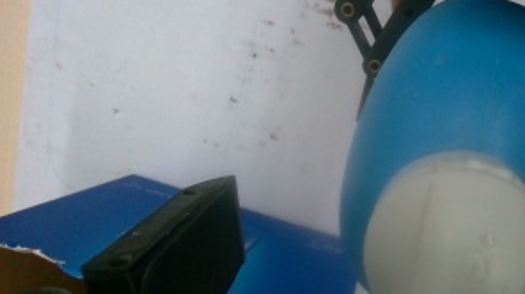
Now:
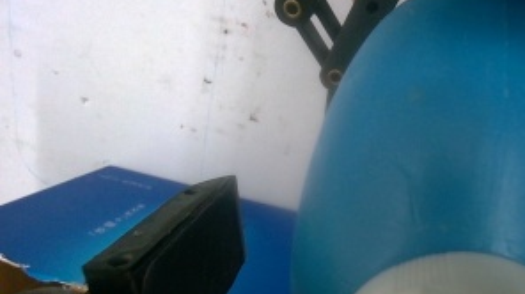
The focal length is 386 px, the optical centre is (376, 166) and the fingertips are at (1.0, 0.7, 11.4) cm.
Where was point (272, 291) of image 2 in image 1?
out of view
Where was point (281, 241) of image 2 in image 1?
[294, 255]
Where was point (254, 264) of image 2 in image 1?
[270, 274]
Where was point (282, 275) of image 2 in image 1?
[296, 286]
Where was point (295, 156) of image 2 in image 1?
[311, 175]
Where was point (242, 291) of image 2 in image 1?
out of view
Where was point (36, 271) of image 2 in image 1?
[71, 268]
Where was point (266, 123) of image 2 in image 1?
[286, 141]
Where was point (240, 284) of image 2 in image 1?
[256, 291]
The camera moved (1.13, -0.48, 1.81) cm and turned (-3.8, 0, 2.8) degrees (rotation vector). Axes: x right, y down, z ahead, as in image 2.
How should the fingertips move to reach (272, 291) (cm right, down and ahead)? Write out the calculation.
Match in image 1: out of view, so can't triangulate
Estimated depth ≈ 25.7 cm
Right of the camera = (x − centre x) × depth ÷ focal length = (272 − 376) × 25.7 ÷ 386 = -6.9 cm
Down from the camera = (y − centre y) × depth ÷ focal length = (291 − 166) × 25.7 ÷ 386 = 8.3 cm
Offset = (right, down, depth) − fingertips = (-6.9, 8.3, 25.7) − (1.0, 0.7, 11.4) = (-7.9, 7.6, 14.3) cm
Between the fingers? no
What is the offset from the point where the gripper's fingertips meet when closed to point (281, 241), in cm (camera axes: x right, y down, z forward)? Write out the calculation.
Match in image 1: (294, 255)
Lens distortion: small
Corrected for the turn = (294, 255) rotated by (3.8, 0, -2.8) degrees = (299, 232)
Parallax in x = 299 − 281 = 18 px
Pixels from centre = 299 − 376 = -77 px
Depth = (focal length × move right − pixels from centre × move ahead) ÷ parallax = (386 × 1.13 − (-77) × 1.81) ÷ 18 = (436.18 − (-139.37)) ÷ 18 = 575.55 ÷ 18 = 32.0 cm
Right of the camera = (x − centre x) × depth ÷ focal length = (281 − 376) × 32.0 ÷ 386 = -7.9 cm
Down from the camera = (y − centre y) × depth ÷ focal length = (241 − 166) × 32.0 ÷ 386 = 6.2 cm
Offset = (right, down, depth) − fingertips = (-7.9, 6.2, 32.0) − (1.0, 0.7, 11.4) = (-8.9, 5.5, 20.6) cm
Between the fingers? no
